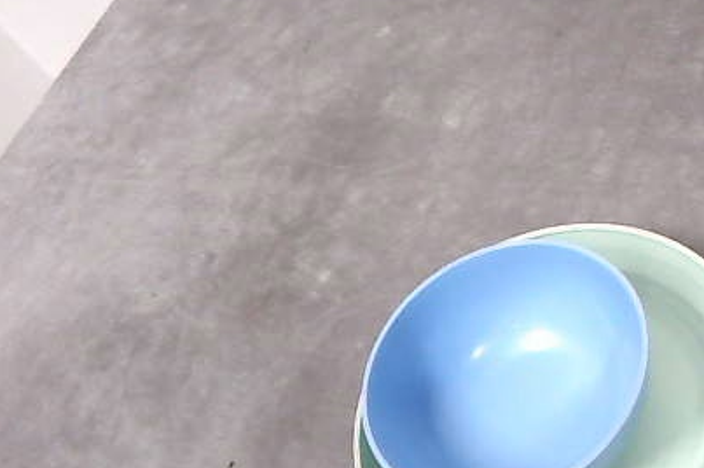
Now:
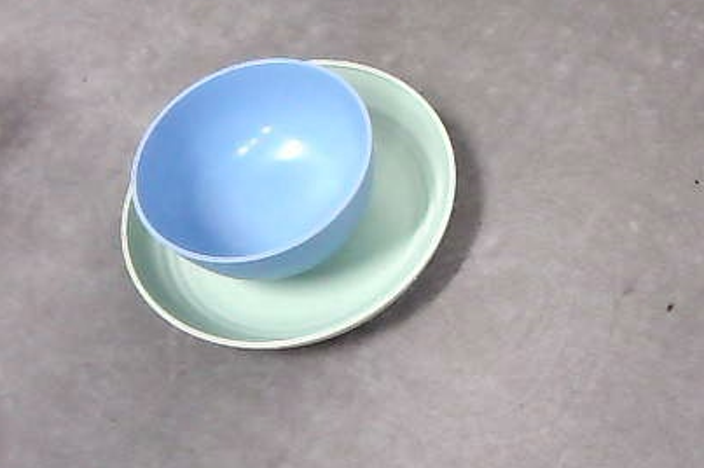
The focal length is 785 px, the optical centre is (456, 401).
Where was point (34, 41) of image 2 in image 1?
[112, 269]
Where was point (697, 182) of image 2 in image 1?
out of view
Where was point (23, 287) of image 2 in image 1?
out of view
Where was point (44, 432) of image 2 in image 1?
out of view
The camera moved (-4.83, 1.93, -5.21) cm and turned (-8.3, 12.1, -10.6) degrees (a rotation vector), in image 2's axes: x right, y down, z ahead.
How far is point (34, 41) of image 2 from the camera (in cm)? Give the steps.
Match in image 1: (112, 269)
Lens distortion: small
With the camera's turn undone = (112, 269) rotated by (8.3, -12.1, 10.6) degrees = (-82, 33)
Shift in x = -82 - 34 = -116 px
Pixels from centre = -82 - 456 = -538 px
Depth = (focal length * move right - pixels from centre * move ahead) / shift = (785 * (-4.83) - (-538) * (-5.21)) / (-116) = (-3791.55 - 2802.98) / (-116) = -6594.53 / (-116) = 56.8 cm
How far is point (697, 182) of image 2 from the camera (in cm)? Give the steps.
Match in image 1: out of view, so can't triangulate
Depth: about 45.1 cm
